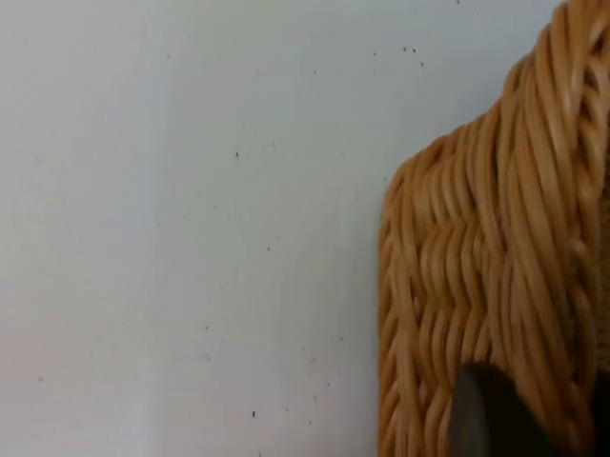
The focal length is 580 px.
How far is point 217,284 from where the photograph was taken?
150 millimetres

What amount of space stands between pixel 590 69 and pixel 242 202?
85 mm

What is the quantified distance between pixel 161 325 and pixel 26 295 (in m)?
0.031

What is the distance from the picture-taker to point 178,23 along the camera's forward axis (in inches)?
5.81

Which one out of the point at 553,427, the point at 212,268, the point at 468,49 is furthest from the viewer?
the point at 468,49

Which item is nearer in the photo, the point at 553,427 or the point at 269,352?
the point at 553,427

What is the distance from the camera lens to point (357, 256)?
173mm

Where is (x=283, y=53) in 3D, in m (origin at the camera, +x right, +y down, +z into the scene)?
(-0.007, -0.051, 0.163)

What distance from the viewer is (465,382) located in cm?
11.0

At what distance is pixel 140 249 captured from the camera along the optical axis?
140mm

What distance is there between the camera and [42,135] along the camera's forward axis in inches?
5.10

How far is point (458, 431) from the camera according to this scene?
0.366 feet

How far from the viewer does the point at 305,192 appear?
164 millimetres

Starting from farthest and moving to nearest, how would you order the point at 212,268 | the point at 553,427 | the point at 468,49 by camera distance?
the point at 468,49, the point at 212,268, the point at 553,427

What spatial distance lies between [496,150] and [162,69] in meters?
0.082

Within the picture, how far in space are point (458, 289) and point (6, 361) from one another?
100mm

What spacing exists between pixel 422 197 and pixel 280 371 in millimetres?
60

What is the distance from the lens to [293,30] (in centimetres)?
16.5

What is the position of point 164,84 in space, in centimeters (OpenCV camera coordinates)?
(-3.5, -3.8, 14.4)

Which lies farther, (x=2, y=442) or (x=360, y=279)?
(x=360, y=279)

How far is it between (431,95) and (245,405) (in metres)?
0.112

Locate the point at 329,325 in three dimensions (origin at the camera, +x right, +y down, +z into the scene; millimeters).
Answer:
(6, 25, 168)

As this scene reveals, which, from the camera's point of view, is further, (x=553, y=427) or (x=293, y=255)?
(x=293, y=255)
